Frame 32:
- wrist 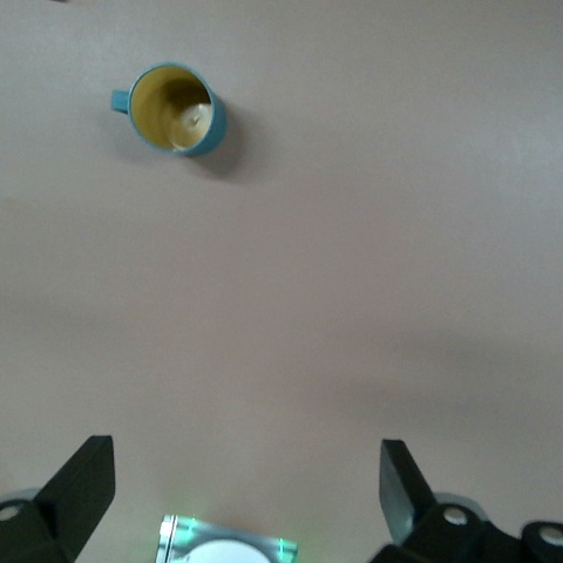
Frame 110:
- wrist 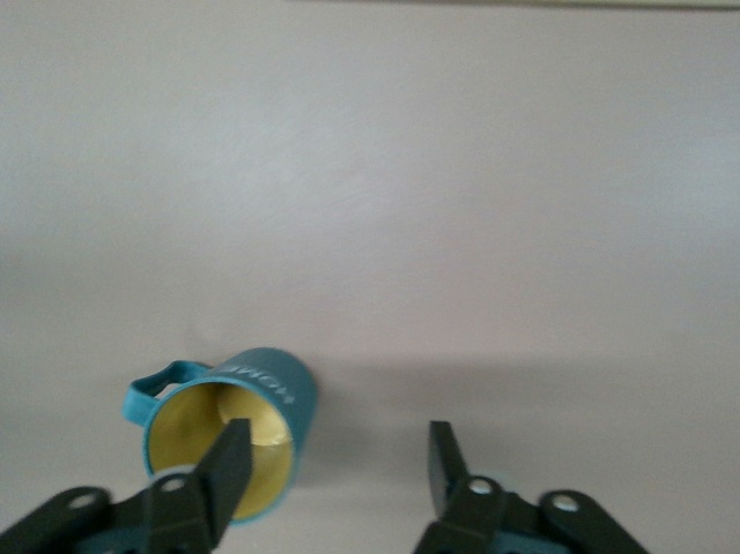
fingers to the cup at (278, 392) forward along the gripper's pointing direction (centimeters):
9.3
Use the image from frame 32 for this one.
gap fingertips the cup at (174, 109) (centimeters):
44.4
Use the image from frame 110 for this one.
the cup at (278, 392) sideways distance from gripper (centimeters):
4.3 left
